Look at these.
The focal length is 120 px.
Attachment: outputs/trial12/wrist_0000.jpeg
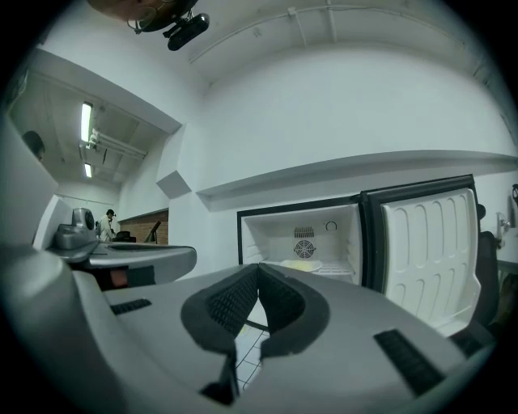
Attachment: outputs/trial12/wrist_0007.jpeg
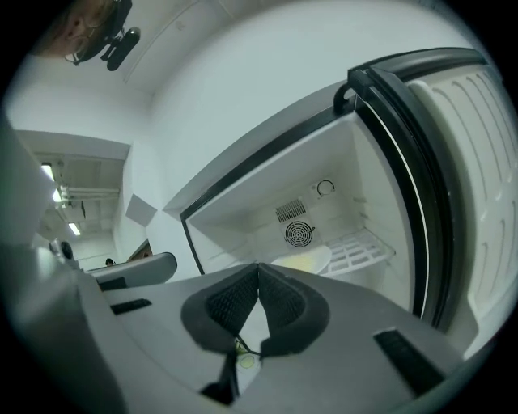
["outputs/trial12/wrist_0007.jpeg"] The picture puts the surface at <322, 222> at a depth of 31.1 cm.
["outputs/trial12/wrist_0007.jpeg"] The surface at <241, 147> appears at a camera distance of 49.9 cm.
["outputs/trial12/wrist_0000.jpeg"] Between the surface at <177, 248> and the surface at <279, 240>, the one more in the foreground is the surface at <177, 248>.
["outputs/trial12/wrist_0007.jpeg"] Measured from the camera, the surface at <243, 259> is 35.8 cm away.
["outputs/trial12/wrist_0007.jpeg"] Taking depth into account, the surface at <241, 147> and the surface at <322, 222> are 43.2 cm apart.
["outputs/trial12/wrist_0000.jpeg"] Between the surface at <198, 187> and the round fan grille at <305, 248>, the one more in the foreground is the round fan grille at <305, 248>.
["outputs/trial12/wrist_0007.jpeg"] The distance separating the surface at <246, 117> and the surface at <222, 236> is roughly 44.7 cm.
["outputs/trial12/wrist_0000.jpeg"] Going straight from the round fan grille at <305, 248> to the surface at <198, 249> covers 76.5 cm.
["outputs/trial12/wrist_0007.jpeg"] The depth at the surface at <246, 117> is 41.5 cm.
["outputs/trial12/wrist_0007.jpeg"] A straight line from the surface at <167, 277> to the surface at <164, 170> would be 83.6 cm long.
